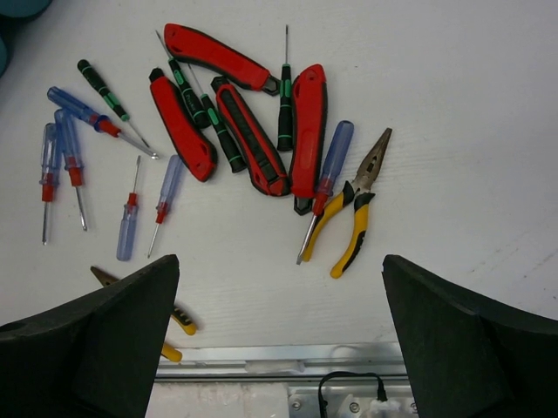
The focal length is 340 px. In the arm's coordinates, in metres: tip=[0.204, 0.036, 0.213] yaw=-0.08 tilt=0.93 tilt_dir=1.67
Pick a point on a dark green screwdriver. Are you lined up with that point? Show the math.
Dark green screwdriver: pixel (193, 104)
Where the gripper would land if lowered vertically: (329, 247)
Gap right in the picture ≈ -0.152 m
Gap up in the picture ≈ 0.165 m
Picture right, in the arm's axes = (cos(yaw), sin(yaw)) = (cos(-0.08), sin(-0.08)) = (0.997, -0.080)
Picture up, in the arm's axes = (-sin(yaw), cos(yaw)) = (0.080, 0.997)
Move = gap right · picture right + gap up · picture up = -0.152 · (0.997, -0.080) + 0.165 · (0.080, 0.997) = (-0.138, 0.177) m
Target = tip + move = (0.204, 0.036) + (-0.138, 0.177) = (0.066, 0.213) m
Distance to move = √((-0.138)² + 0.177²) = 0.224 m
Lined up (within 0.02 m)? 0.224 ≥ 0.02, so no
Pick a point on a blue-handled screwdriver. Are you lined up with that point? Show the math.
Blue-handled screwdriver: pixel (126, 234)
Where the gripper would land if lowered vertically: (329, 247)
Gap right in the picture ≈ -0.244 m
Gap up in the picture ≈ 0.016 m
Picture right, in the arm's axes = (cos(yaw), sin(yaw)) = (cos(-0.08), sin(-0.08)) = (0.997, -0.080)
Picture up, in the arm's axes = (-sin(yaw), cos(yaw)) = (0.080, 0.997)
Move = gap right · picture right + gap up · picture up = -0.244 · (0.997, -0.080) + 0.016 · (0.080, 0.997) = (-0.242, 0.035) m
Target = tip + move = (0.204, 0.036) + (-0.242, 0.035) = (-0.038, 0.071) m
Distance to move = √((-0.242)² + 0.035²) = 0.245 m
Lined up (within 0.02 m)? 0.245 ≥ 0.02, so no
